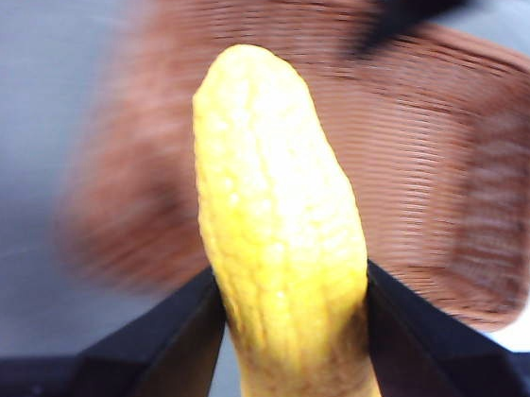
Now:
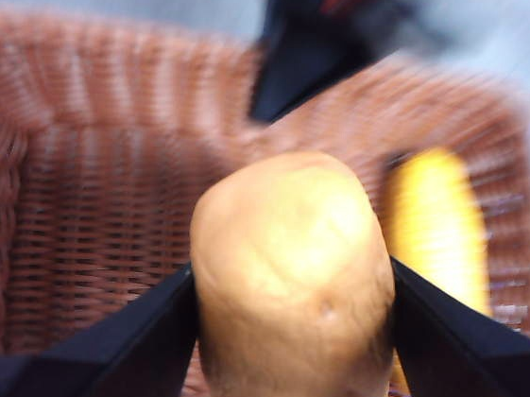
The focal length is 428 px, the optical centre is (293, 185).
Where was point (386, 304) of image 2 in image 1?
moved
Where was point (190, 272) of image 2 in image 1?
on the gripper
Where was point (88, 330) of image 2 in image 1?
on the gripper
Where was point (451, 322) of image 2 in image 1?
on the gripper
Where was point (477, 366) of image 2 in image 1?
on the gripper
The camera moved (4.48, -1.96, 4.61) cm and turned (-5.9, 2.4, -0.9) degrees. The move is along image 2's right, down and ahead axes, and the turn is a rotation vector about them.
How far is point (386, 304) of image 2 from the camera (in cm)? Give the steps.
Match in image 1: it moved, so can't triangulate
Depth ≈ 10.9 cm
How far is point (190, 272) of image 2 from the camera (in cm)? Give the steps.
Match in image 1: it moves with the camera, so can't triangulate
Depth ≈ 12.1 cm
